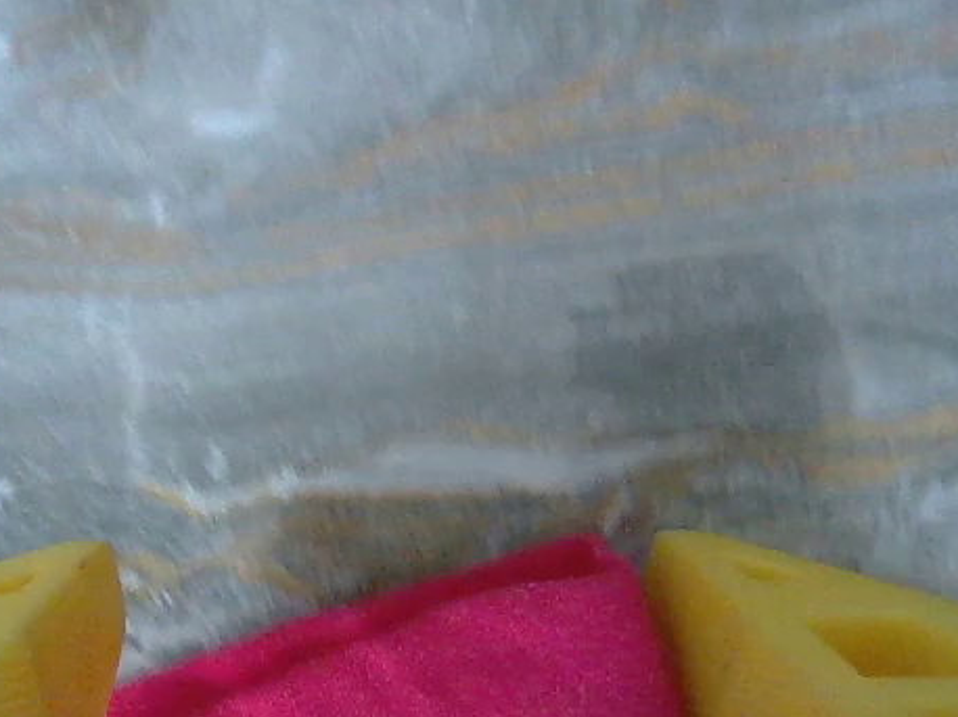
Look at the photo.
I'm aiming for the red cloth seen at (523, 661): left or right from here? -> right
